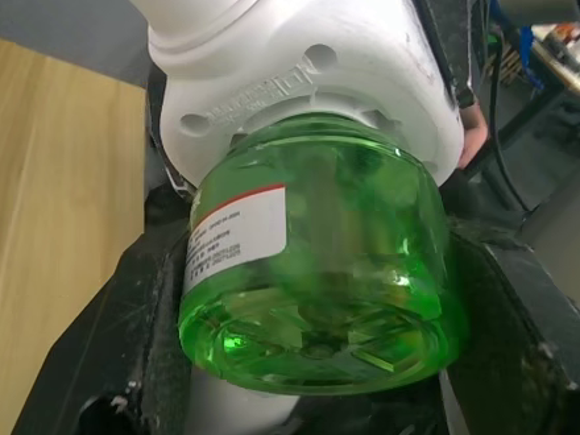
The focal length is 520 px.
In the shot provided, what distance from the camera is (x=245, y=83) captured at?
0.276ft

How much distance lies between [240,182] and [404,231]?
2.4 centimetres

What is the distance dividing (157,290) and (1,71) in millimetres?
496

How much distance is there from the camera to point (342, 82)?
0.084 m

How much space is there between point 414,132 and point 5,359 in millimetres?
330

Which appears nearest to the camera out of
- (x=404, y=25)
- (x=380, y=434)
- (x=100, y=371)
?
(x=100, y=371)

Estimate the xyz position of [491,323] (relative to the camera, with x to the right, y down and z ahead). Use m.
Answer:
(0.027, 0.014, 0.071)

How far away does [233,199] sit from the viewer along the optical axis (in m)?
0.076

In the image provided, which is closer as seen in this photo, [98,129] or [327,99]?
[327,99]

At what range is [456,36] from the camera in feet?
0.308

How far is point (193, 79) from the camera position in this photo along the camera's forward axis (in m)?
0.086

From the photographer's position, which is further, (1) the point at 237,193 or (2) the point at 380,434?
(2) the point at 380,434

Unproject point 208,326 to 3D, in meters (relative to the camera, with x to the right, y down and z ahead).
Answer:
(-0.011, 0.015, 0.073)

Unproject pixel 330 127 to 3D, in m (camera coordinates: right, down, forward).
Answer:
(0.006, -0.014, 0.079)

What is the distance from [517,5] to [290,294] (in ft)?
0.991

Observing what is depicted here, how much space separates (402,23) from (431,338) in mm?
50

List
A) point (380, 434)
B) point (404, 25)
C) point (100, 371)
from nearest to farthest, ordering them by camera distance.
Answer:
point (100, 371) → point (404, 25) → point (380, 434)

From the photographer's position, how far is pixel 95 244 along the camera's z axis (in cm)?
41.1

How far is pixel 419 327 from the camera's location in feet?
0.239

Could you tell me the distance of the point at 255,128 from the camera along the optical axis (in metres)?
0.090

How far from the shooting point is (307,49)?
82 mm

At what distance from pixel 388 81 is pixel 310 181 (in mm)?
23

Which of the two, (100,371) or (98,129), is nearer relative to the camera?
(100,371)
